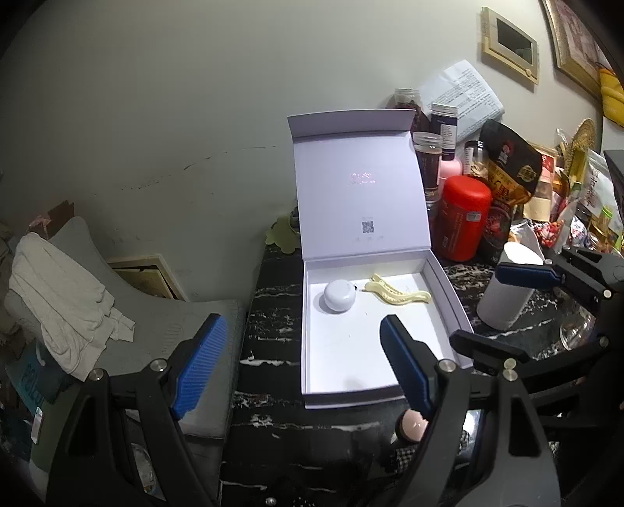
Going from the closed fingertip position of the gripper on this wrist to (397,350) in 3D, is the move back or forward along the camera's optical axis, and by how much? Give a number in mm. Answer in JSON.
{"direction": "back", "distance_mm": 40}

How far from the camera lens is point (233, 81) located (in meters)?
0.427

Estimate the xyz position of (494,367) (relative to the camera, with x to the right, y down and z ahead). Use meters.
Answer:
(0.097, 0.060, 0.082)

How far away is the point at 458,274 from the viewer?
0.390m

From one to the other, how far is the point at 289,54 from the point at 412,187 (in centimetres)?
38.0

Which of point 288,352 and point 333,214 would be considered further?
point 333,214

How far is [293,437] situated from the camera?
0.736 feet

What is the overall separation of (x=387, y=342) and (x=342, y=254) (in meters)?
0.287

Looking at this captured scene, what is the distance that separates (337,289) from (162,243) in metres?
0.642

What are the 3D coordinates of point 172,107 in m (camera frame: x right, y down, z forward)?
(-0.327, -0.355, 0.454)

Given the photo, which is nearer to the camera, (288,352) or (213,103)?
(288,352)

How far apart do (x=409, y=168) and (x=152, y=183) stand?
661mm

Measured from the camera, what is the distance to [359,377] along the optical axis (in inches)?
10.90

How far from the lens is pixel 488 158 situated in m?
0.362

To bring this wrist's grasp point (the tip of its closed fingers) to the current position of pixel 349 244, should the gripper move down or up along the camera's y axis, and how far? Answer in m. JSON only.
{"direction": "up", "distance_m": 0.044}

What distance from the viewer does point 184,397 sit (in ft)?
0.205

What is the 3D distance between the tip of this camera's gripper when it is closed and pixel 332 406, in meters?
0.204

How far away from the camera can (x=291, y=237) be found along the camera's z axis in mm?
549

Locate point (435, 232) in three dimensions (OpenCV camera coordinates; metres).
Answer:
(0.263, -0.036, 0.431)

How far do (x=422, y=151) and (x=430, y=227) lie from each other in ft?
0.497

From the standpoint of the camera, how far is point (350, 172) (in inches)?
15.30

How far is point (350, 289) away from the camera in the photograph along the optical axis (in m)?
0.358

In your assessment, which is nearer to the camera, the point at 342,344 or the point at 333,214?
the point at 342,344

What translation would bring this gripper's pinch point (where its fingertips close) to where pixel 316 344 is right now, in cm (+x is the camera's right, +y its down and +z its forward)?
(1.7, 10.2, 19.6)

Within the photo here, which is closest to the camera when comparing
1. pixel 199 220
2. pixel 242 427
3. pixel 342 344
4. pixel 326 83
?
pixel 242 427

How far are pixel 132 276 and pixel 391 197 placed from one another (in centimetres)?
94.8

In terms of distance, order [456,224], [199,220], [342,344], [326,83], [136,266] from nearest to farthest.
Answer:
[342,344], [456,224], [326,83], [199,220], [136,266]
